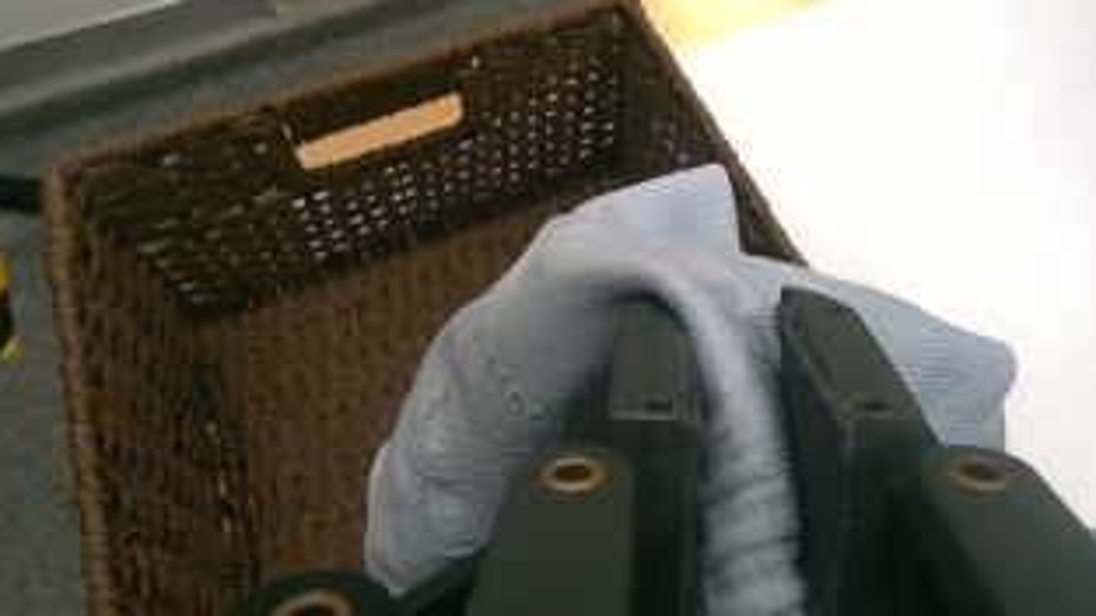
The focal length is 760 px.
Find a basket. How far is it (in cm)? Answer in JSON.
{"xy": [264, 281], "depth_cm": 39.9}
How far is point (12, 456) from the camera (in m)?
1.01
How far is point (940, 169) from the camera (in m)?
0.48
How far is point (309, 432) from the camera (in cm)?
36.8
